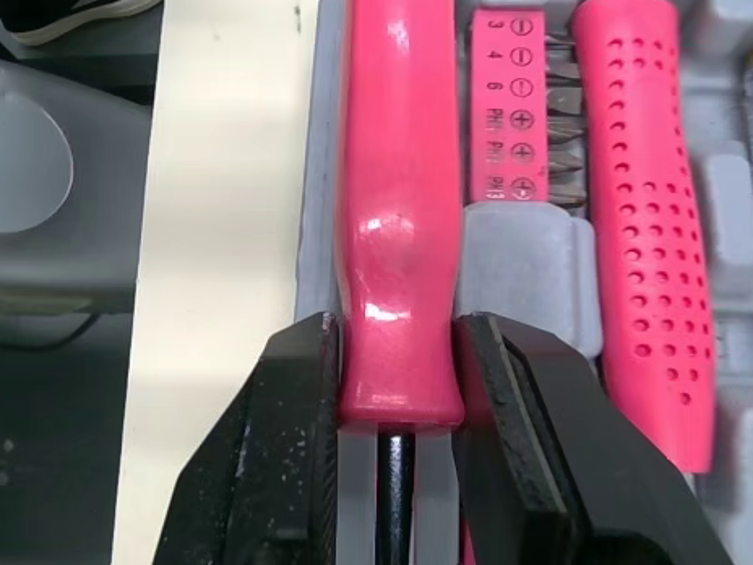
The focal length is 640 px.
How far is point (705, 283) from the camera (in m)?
0.120
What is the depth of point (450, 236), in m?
0.098
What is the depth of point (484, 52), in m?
0.135
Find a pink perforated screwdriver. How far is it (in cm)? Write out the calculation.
Position in the image: (646, 197)
Edges: (595, 238), (700, 228)
Apparent size = √((700 - 595)² + (238 - 228)²) = 105 px
Real size ≈ 2.0 cm
Distance from the camera = focal length × real size / apparent size = 640 × 2.0 / 105 = 12.2 cm
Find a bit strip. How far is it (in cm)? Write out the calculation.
Position in the image: (524, 116)
Edges: (471, 105), (546, 105)
Apparent size = 546 - 471 = 75 px
Real size ≈ 1.6 cm
Distance from the camera = focal length × real size / apparent size = 640 × 1.6 / 75 = 13.7 cm
